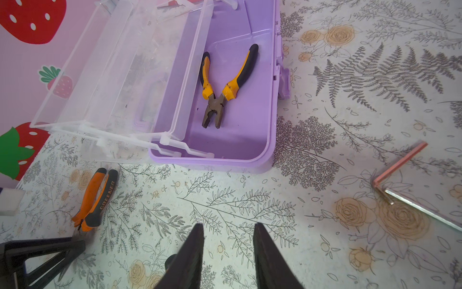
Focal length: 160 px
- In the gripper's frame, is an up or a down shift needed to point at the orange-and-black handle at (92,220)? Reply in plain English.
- Move the gripper down.
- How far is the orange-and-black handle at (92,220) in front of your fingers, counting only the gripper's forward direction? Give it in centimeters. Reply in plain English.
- The orange-and-black handle at (92,220): 12.6 centimeters.
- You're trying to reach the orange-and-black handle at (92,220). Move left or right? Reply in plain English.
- That's left.
